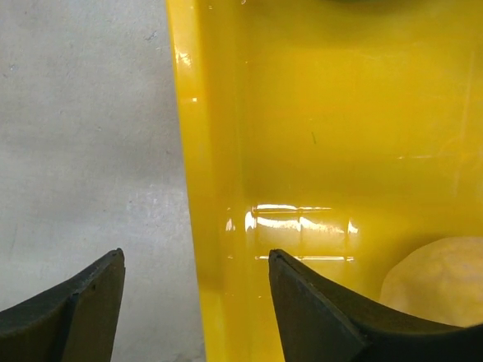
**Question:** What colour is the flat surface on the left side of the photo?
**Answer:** The surface on the left is grey.

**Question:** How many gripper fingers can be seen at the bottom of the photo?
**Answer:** Two

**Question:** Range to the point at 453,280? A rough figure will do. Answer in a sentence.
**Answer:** The distance from the camera to the point at 453,280 comes out to 146 millimeters.

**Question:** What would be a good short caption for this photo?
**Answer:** Gripper over the edge of a shiny yellow tray

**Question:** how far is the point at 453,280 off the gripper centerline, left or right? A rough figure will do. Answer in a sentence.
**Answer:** With respect to the gripper tips, the lateral displacement of the point at 453,280 is 106 millimeters right.

